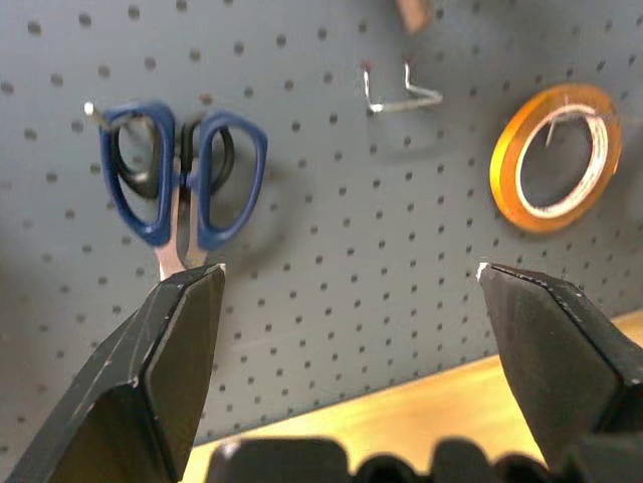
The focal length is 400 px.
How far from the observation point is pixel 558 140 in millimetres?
296

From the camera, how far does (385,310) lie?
13.20 inches

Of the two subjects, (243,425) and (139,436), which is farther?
(243,425)

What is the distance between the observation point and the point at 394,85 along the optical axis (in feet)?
0.856

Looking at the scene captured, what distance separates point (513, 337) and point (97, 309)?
0.915 ft

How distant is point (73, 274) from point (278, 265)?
0.139 meters

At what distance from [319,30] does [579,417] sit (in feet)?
0.780

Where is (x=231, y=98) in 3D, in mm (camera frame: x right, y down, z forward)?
(-54, -91, 242)

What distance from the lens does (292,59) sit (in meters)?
0.241

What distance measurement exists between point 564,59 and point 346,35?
0.169 metres

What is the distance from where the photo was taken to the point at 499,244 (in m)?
0.331

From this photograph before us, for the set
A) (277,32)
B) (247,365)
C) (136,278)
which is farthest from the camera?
(247,365)

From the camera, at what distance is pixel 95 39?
0.214 meters

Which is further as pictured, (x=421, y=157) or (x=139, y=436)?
(x=421, y=157)

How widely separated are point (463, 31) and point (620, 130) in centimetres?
15.2

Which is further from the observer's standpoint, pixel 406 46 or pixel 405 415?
pixel 405 415

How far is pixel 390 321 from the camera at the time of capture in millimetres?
341

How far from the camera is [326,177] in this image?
10.86 inches

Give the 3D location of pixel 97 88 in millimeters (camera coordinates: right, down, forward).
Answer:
(-126, -90, 223)

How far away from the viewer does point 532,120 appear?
27.4 centimetres

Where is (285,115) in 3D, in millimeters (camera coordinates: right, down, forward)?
(-22, -84, 254)

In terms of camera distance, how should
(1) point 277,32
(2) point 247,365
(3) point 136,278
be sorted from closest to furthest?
1. (1) point 277,32
2. (3) point 136,278
3. (2) point 247,365

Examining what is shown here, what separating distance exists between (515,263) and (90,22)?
0.348 m
